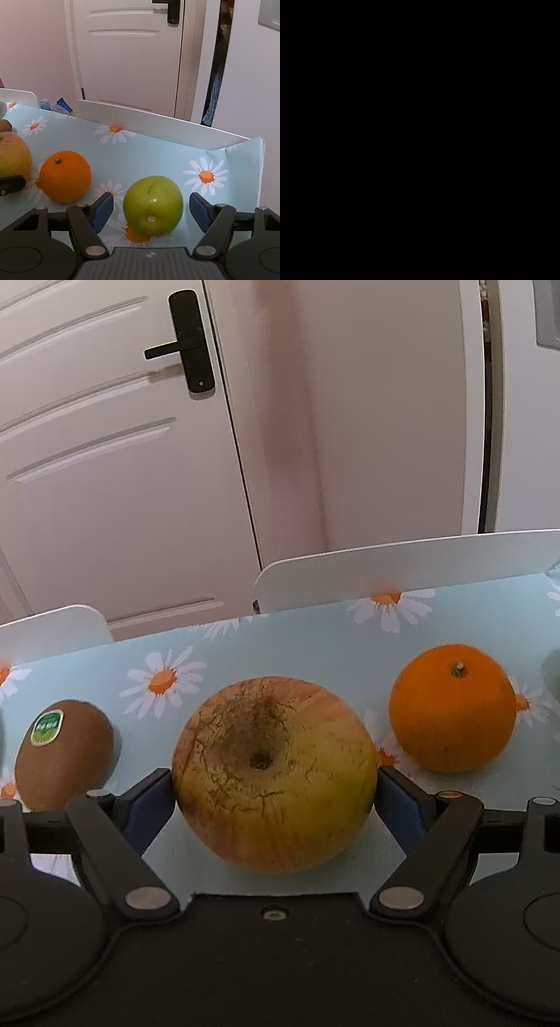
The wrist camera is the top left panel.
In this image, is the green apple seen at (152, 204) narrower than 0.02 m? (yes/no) no
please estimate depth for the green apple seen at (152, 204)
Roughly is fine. approx. 0.14 m
